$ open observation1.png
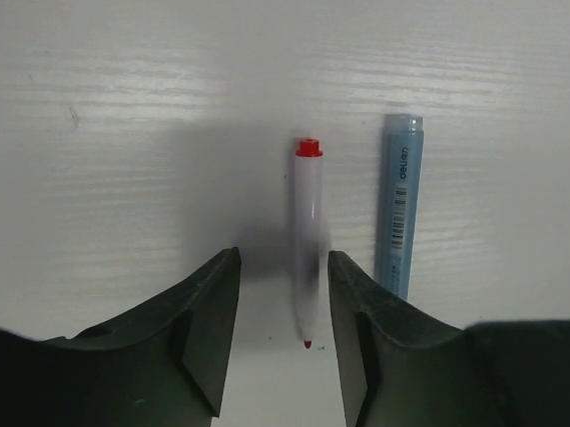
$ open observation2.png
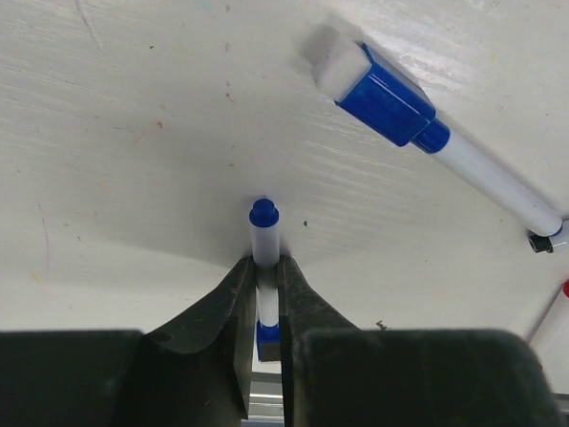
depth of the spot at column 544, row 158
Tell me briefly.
Looks like 11.6 centimetres.

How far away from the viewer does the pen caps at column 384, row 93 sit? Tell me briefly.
I'd say 8.5 centimetres.

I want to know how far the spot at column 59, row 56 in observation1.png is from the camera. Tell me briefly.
That's 12.4 centimetres.

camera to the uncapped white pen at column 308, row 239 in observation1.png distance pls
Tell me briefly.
Maybe 15.0 centimetres.

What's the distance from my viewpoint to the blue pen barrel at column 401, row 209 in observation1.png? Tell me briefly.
It's about 14.4 centimetres away.

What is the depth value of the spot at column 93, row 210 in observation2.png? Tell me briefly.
The spot at column 93, row 210 in observation2.png sits about 12.0 centimetres away.

